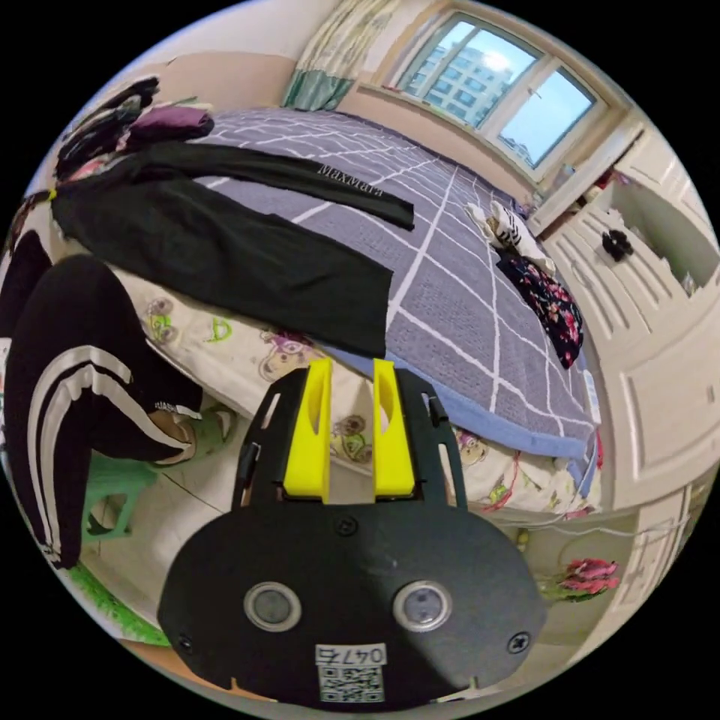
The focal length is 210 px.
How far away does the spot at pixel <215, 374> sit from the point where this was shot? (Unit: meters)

0.156 m

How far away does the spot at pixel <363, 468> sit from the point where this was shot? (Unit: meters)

0.179 m

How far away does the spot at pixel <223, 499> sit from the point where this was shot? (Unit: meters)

0.443 m

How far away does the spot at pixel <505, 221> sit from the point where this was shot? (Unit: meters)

0.457 m

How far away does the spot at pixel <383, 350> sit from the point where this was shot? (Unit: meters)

0.212 m

